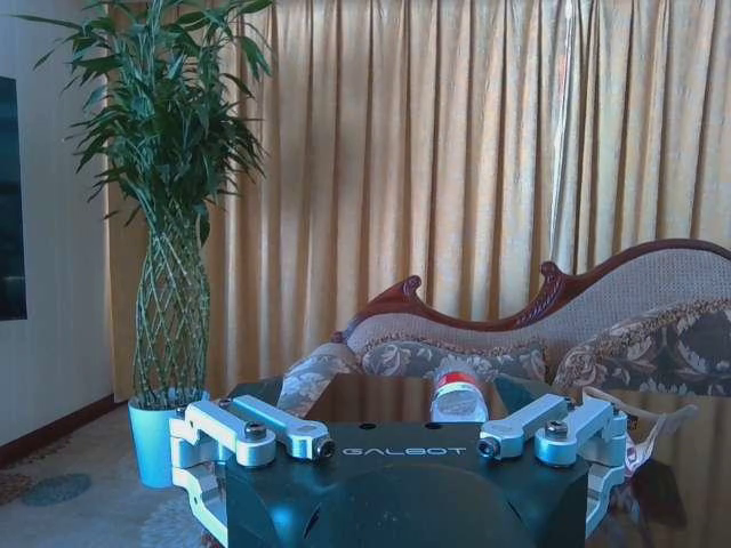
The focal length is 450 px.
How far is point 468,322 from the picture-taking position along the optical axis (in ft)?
6.31

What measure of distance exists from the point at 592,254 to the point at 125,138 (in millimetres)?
2259

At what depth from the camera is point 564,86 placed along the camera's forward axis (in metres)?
2.29

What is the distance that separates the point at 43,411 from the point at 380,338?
1793mm

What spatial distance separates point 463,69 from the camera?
2344 millimetres

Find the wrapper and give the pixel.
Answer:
(641, 433)

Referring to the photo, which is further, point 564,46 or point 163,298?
point 564,46

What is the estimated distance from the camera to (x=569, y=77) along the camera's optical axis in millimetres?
2288

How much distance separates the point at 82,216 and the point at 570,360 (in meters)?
2.52

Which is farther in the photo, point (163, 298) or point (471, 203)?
point (471, 203)

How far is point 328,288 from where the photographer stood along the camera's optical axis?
8.388 ft

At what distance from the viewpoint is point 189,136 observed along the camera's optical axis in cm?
178.6

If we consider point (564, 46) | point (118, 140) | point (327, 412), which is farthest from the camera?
point (564, 46)

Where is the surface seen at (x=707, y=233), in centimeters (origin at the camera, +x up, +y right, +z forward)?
(23.1, 171.8, 225.6)

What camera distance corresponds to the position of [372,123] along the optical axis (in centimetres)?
243.4

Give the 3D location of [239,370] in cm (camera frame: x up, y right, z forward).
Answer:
(-52.6, -73.8, 259.3)

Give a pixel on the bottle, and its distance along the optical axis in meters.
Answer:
[458, 397], 0.540 meters

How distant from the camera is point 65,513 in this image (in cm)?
170.3

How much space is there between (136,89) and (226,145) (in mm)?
385
